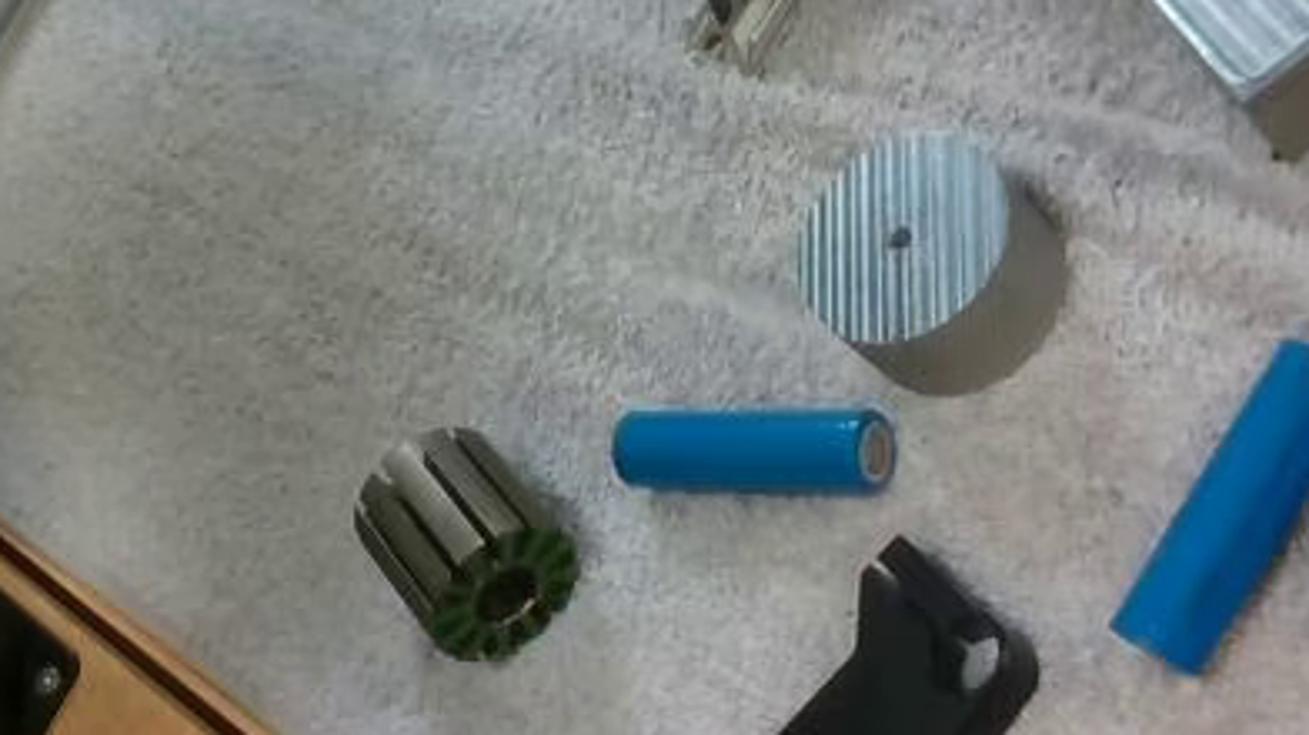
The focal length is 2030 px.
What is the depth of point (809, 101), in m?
0.498
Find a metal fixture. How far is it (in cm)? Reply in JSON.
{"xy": [1307, 11], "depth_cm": 39.3}
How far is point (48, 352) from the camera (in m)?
0.654
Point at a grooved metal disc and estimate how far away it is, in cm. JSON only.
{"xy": [933, 262], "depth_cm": 42.4}
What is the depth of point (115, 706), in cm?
56.8
